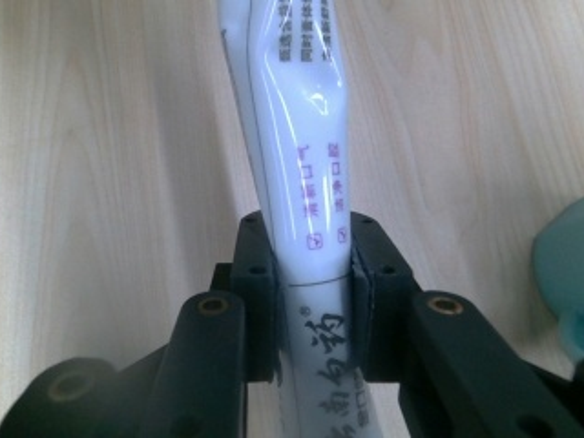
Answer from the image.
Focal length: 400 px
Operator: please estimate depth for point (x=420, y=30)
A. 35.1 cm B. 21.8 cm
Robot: B
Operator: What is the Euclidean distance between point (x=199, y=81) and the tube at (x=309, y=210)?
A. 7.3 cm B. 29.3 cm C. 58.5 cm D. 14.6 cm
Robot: D
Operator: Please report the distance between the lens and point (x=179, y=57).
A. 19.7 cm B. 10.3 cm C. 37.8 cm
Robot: A
